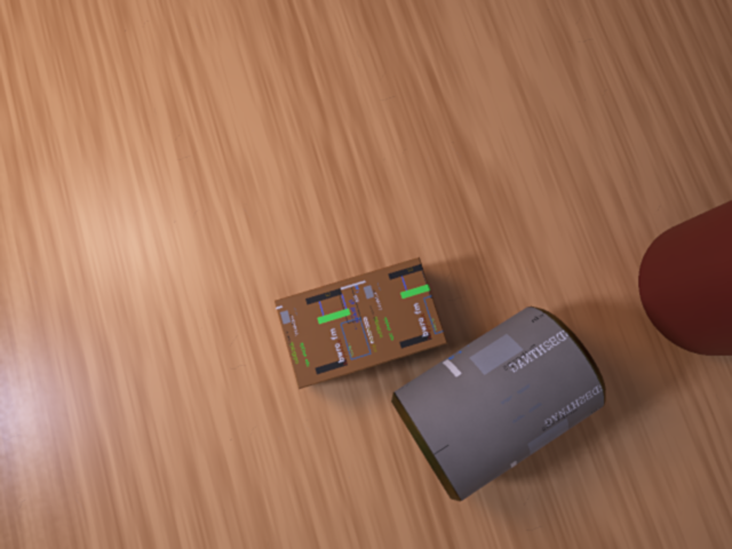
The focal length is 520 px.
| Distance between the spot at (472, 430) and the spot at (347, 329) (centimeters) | 9.7 centimeters |
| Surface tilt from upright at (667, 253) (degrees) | 1° |
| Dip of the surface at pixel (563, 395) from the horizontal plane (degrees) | 18° |
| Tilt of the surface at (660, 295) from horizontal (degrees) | 89° |
